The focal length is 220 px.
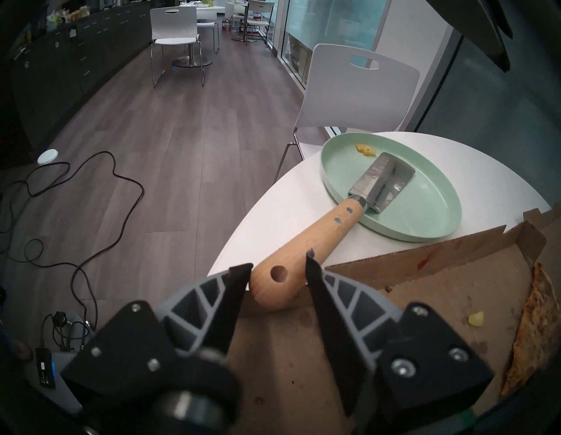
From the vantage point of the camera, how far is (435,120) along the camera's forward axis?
2.854 feet

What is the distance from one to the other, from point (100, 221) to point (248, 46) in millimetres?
4322

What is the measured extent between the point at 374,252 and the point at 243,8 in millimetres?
5754

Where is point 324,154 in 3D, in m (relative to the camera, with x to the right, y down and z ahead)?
(0.059, -0.073, 0.263)

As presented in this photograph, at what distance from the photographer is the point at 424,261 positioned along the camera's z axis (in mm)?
170

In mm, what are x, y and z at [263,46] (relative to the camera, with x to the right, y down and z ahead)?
(-273, -3319, 3911)

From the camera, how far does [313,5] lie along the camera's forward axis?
6.828 ft

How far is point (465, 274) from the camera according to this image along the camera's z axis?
0.19 meters

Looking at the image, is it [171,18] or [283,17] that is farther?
[283,17]

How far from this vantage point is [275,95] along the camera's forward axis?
7.544 ft

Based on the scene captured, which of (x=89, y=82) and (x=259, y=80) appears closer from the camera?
(x=89, y=82)

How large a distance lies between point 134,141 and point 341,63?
4.963ft

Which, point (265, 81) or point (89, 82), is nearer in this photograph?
point (89, 82)

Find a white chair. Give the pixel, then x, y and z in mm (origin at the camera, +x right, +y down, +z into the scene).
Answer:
(358,88), at (300, -457, 737)

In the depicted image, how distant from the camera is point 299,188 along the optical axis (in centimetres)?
24.0

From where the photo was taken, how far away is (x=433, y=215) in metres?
0.24

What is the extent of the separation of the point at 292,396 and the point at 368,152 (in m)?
0.30

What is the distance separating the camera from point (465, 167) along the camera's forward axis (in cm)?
34.8
